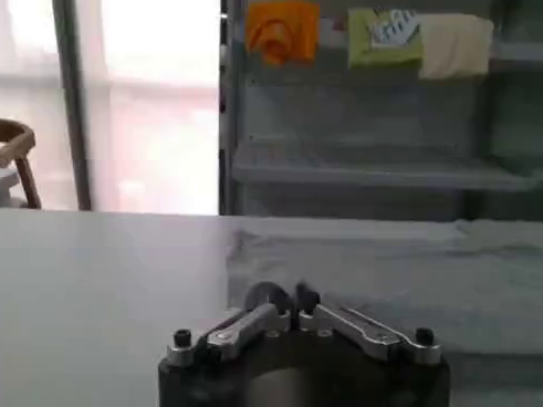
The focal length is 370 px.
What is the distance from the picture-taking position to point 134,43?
4.764 ft

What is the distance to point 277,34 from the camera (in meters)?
0.899

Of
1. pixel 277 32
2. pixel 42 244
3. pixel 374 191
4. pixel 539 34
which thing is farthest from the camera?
pixel 374 191

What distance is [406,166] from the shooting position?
3.712 ft

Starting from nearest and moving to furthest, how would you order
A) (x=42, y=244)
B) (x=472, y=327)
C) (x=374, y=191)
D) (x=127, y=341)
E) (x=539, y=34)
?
(x=127, y=341)
(x=472, y=327)
(x=42, y=244)
(x=539, y=34)
(x=374, y=191)

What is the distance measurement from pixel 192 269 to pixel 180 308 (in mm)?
65

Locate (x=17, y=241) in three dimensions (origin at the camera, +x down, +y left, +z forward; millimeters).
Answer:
(43, 290, 410)

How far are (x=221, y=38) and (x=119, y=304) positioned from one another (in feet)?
2.265

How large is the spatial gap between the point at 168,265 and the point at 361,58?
2.546ft

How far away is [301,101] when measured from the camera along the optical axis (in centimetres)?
131.8

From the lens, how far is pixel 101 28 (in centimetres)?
143.8

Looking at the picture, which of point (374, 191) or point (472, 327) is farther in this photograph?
point (374, 191)

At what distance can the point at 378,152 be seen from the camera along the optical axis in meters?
1.292

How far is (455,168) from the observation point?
1.152m

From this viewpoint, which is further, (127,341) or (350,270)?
(350,270)

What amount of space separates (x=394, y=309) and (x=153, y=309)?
0.211 meters

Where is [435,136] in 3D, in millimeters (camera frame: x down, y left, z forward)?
(-253, -620, 1383)

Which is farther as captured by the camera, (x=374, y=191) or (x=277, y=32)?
(x=374, y=191)

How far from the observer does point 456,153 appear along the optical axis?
1.352m

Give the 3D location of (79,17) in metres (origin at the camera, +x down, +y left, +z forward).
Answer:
(-0.731, 0.756, 1.427)

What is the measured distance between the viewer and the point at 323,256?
414 mm

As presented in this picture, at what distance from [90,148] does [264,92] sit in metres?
0.840

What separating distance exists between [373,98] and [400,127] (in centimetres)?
15.4
